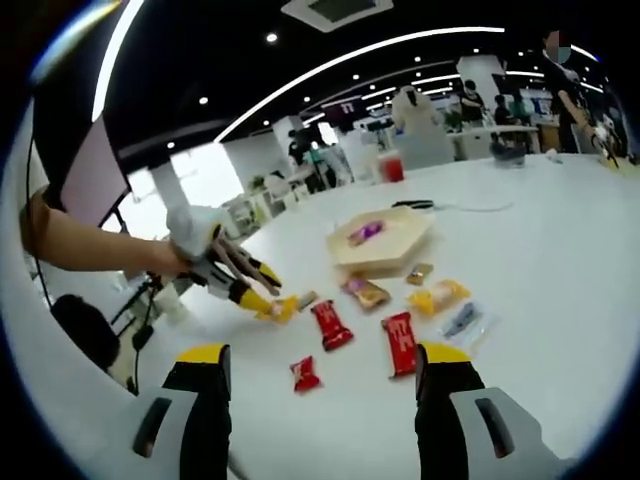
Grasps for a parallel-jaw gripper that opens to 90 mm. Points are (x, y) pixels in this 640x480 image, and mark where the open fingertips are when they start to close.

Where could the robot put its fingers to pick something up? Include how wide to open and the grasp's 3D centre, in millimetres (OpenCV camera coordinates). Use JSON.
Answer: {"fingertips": [[313, 330], [346, 314]], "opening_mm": 49, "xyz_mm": [8, 99, 270]}

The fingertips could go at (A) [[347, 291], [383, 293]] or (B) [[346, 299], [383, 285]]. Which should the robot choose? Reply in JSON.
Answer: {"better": "B", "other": "too_narrow"}

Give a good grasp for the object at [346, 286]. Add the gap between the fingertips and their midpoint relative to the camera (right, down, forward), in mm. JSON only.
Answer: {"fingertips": [[348, 302], [378, 283]], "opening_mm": 53, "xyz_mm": [57, 64, 296]}

